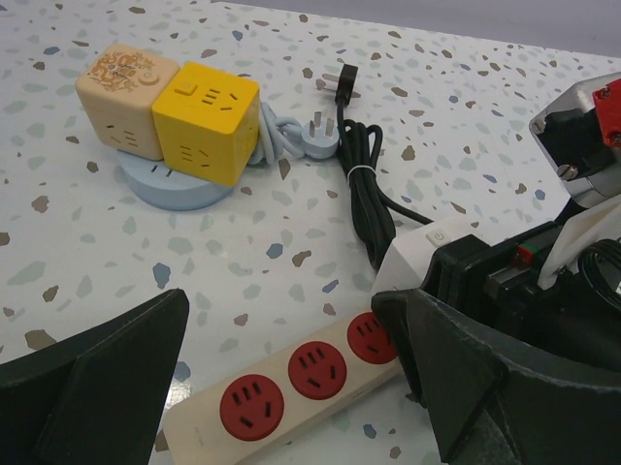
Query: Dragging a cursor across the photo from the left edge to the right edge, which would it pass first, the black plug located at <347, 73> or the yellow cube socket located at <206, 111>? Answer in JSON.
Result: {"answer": "the yellow cube socket"}
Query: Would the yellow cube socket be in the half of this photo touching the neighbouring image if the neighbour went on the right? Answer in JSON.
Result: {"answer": "no"}
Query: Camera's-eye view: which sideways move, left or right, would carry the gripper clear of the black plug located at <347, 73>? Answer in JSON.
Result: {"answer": "left"}
